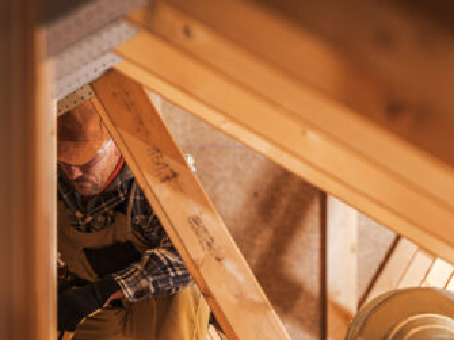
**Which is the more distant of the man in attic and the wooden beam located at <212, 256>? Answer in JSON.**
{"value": "man in attic"}

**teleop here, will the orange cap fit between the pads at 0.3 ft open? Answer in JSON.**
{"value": false}

